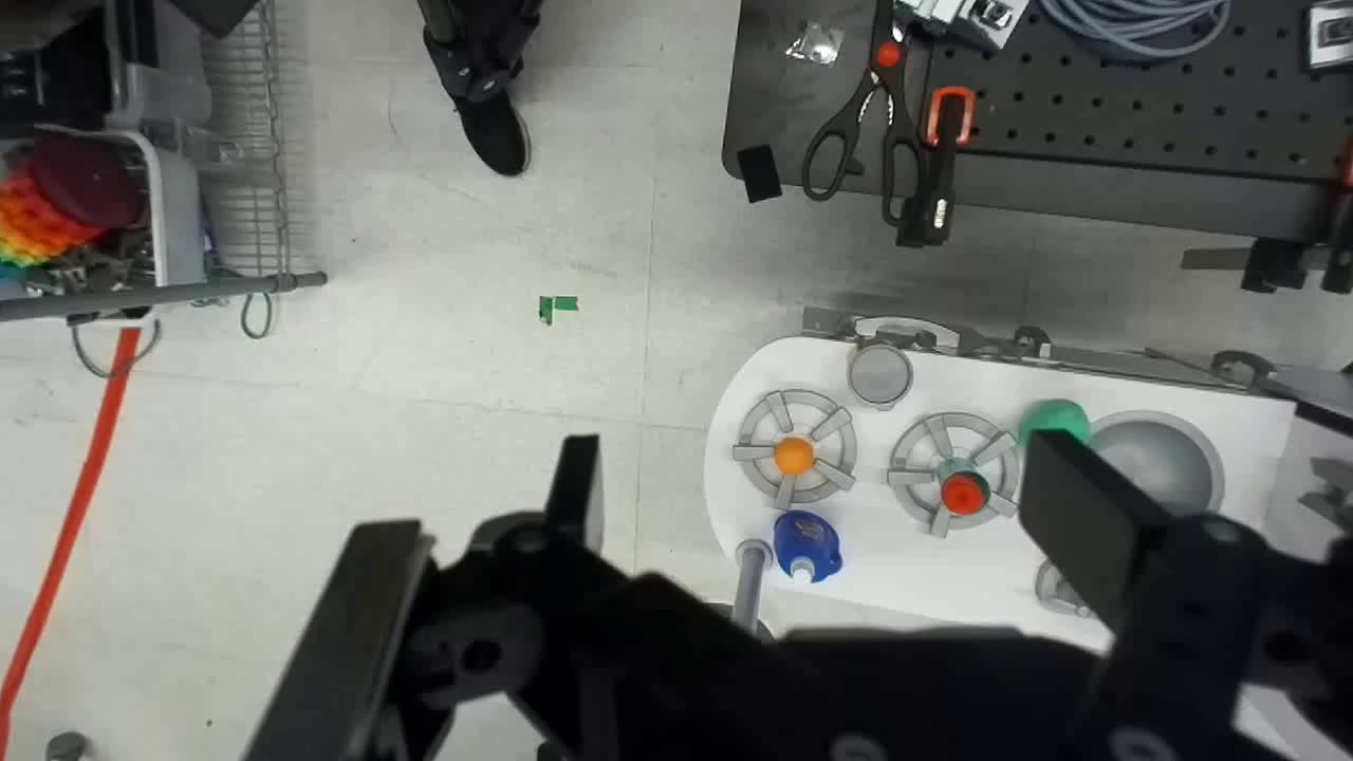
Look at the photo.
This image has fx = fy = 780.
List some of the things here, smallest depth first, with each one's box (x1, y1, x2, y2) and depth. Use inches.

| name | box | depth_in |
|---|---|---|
| orange black clamp | [897, 87, 977, 247] | 22.5 |
| black scissors | [801, 0, 924, 226] | 22.7 |
| blue bottle | [774, 511, 842, 583] | 33.1 |
| gray metal bowl | [1090, 411, 1224, 517] | 33.1 |
| orange ball | [774, 437, 816, 476] | 33.8 |
| toy stove | [704, 320, 1294, 648] | 34.6 |
| metal wire rack | [202, 0, 292, 276] | 56.6 |

